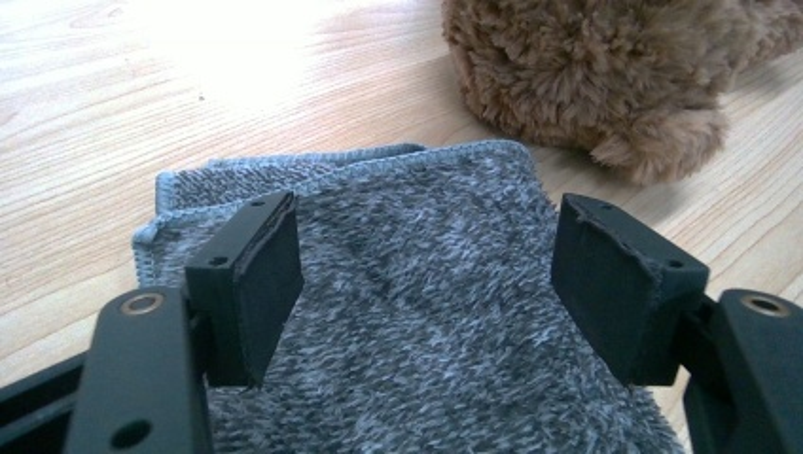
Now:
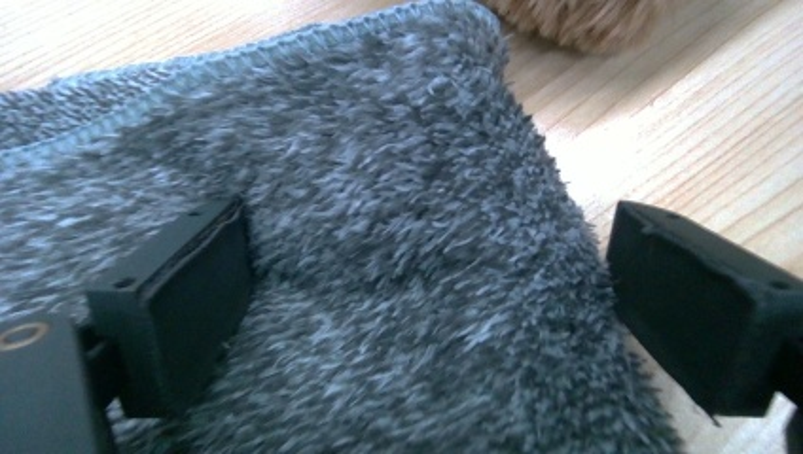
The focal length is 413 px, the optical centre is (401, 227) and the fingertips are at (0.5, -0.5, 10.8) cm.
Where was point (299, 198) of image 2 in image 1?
[424, 248]
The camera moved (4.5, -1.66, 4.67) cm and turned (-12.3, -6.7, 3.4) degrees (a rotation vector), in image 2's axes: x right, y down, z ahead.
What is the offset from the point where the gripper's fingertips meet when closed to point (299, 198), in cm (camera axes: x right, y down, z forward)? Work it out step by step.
Same point in image 1: (424, 248)
Lens distortion: small
Without the rotation = (424, 248) rotated by (12.3, 6.7, -3.4) degrees = (472, 155)
Disparity in x = 472 - 299 = 173 px
Pixels from centre = 472 - 401 = 71 px
Depth = (focal length × move right - pixels from centre × move ahead) / disparity = (413 × 4.5 - 71 × 4.67) / 173 = (1858.5 - 331.57) / 173 = 1526.93 / 173 = 8.8 cm
Right of the camera = (x - centre x) × depth / focal length = (299 - 401) × 8.8 / 413 = -2.2 cm
Down from the camera = (y - centre y) × depth / focal length = (198 - 227) × 8.8 / 413 = -0.6 cm
Offset = (right, down, depth) - fingertips = (-2.2, -0.6, 8.8) - (0.5, -0.5, 10.8) = (-2.7, -0.1, -2.0) cm
If I closed now, would that point be between the fingertips? maybe
